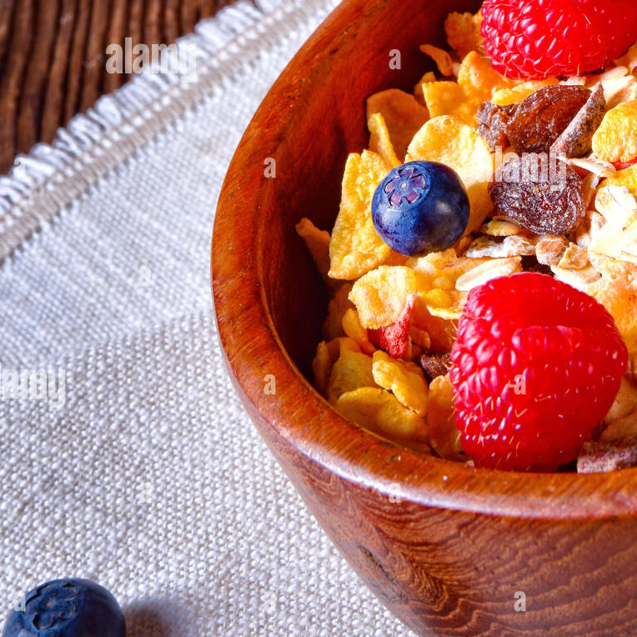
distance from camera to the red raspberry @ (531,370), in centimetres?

21.5 cm

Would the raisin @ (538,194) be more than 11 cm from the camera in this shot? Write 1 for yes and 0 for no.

1

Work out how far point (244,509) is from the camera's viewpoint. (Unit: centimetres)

27.6 cm

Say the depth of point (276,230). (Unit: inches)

9.6 in

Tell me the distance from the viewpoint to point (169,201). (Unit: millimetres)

322 mm

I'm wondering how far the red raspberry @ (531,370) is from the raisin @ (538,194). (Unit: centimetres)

3.3 cm

